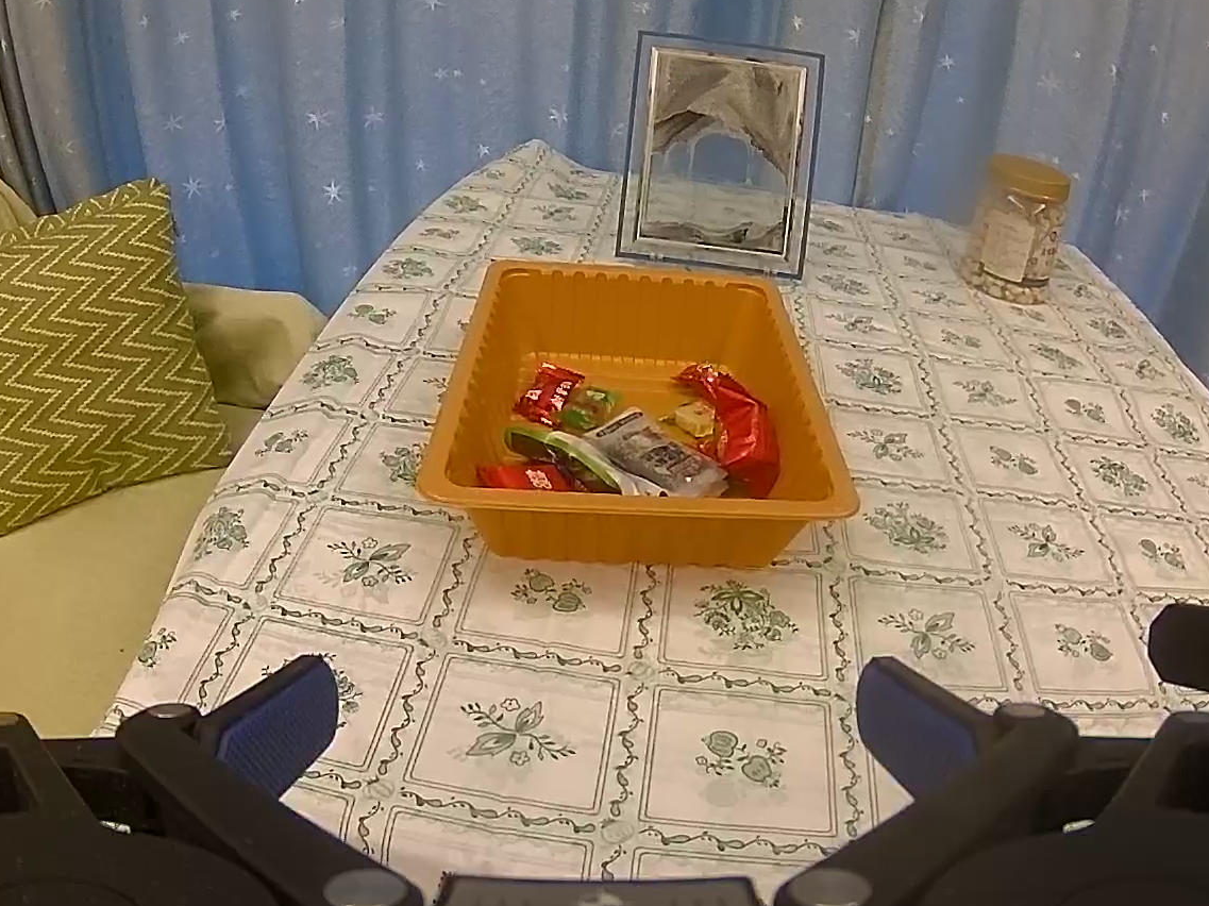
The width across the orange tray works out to 8.5 inches.
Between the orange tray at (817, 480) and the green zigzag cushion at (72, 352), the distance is 35.6 inches.
